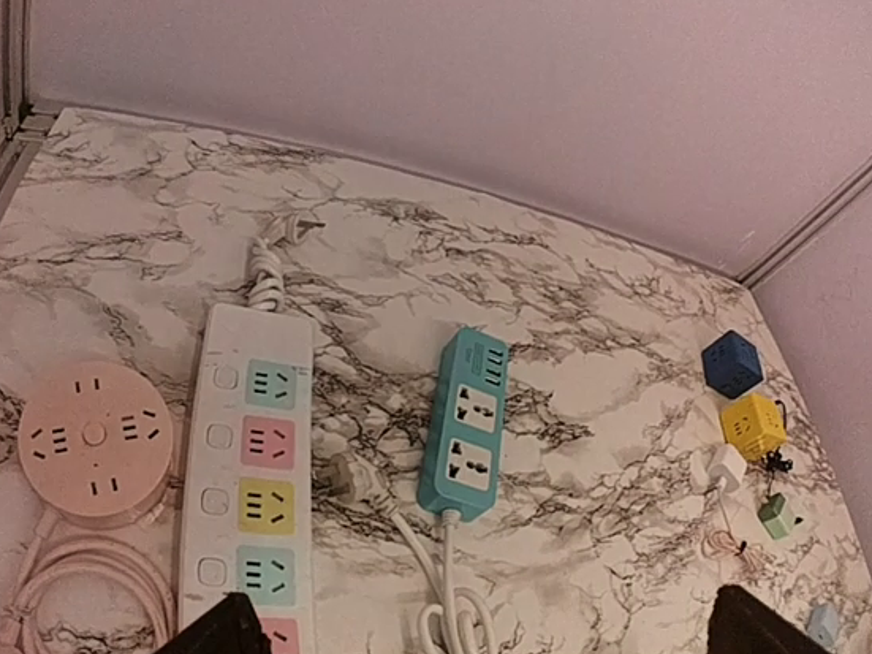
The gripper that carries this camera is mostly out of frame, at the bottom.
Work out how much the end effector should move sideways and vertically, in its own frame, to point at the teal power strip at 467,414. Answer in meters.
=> The gripper should go 0.011 meters left and 0.126 meters down.
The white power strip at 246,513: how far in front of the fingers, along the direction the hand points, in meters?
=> Around 0.153 meters to go.
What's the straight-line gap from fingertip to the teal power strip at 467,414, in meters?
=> My estimate: 0.312 meters.
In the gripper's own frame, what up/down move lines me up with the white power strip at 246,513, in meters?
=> Move the gripper 0.117 meters down.
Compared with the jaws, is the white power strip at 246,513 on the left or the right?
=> My answer: left.
